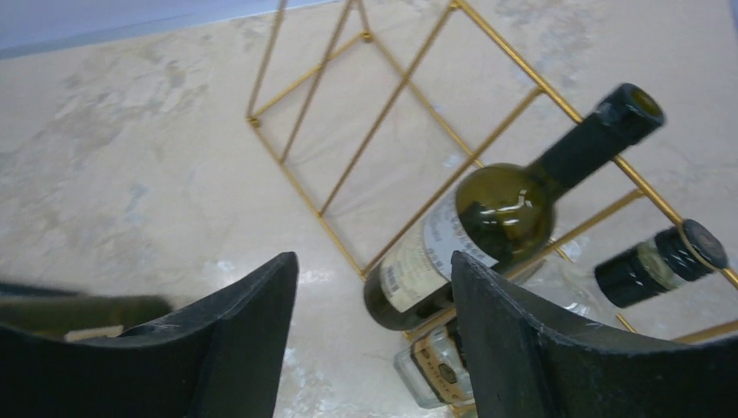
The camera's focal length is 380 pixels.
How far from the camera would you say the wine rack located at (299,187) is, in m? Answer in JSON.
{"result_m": 0.473}

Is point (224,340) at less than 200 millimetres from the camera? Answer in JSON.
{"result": true}

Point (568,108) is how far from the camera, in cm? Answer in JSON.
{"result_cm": 22.8}

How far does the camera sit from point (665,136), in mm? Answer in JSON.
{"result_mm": 411}

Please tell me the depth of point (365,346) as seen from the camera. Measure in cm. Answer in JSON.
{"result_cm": 42.6}

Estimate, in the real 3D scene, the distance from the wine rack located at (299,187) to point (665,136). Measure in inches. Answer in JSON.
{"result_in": 16.6}

